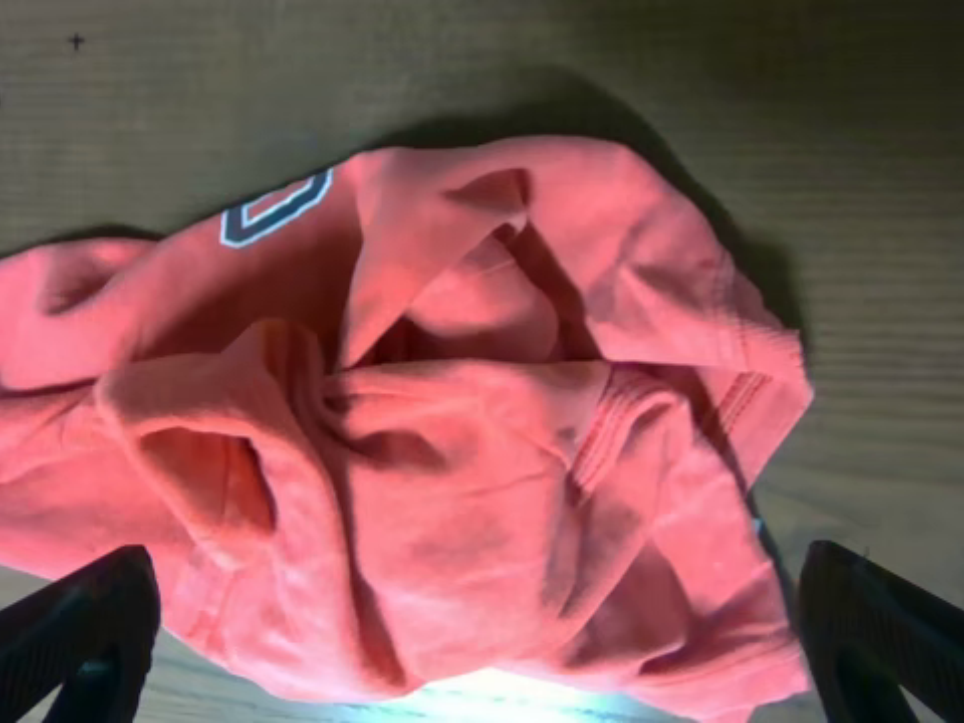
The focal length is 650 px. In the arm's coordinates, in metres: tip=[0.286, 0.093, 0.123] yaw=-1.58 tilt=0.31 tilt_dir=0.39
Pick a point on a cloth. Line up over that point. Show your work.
Cloth: at (422, 398)
Going straight down, the gripper lands at: (510, 442)
Offset right in the image ≈ -0.024 m
Offset up in the image ≈ 0.012 m
Image right, in the arm's axes = (cos(yaw), sin(yaw)) = (cos(-1.58), sin(-1.58)) = (-0.009, -1.000)
Image up, in the arm's axes = (-sin(yaw), cos(yaw)) = (1.000, -0.009)
Move = offset right × image right + offset up × image up = -0.024 × (-0.009, -1.000) + 0.012 × (1.000, -0.009) = (0.012, 0.024) m
Goal = tip + move = (0.286, 0.093) + (0.012, 0.024) = (0.298, 0.117) m
Length of the move = √(0.012² + 0.024²) = 0.027 m
Lined up before the move (within 0.02 m)? 0.027 ≥ 0.02, so no
